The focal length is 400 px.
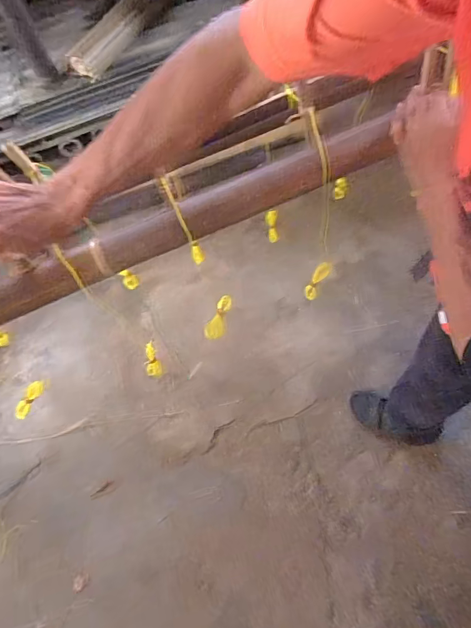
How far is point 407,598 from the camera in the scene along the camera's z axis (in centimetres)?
102.2

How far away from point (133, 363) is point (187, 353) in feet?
0.639

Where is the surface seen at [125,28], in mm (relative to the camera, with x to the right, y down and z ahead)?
(-360, -937, 1319)

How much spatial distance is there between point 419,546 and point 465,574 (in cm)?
11.8

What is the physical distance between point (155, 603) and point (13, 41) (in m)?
1.801

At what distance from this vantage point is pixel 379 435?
1153 millimetres

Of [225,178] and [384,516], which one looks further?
[384,516]

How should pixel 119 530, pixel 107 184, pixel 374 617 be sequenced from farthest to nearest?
pixel 119 530
pixel 374 617
pixel 107 184

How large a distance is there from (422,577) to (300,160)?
109.8cm

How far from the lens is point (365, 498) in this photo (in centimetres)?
111.2

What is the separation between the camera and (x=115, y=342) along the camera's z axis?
1.403 m

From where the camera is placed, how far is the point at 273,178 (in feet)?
1.620

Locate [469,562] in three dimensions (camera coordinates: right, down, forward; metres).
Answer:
(0.599, 0.636, 1.030)

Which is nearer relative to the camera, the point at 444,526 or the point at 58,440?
the point at 444,526

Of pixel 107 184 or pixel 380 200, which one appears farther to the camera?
pixel 380 200

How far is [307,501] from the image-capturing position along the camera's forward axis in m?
1.129

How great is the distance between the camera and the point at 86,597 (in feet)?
3.555

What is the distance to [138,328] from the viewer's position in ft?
4.611

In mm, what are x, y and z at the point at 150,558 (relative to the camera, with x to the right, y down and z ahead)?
(-236, 681, 1121)

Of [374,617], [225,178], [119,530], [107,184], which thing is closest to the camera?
[107,184]

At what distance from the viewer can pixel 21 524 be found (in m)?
1.167

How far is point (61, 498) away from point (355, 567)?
84.9cm

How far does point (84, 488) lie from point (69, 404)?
0.879ft
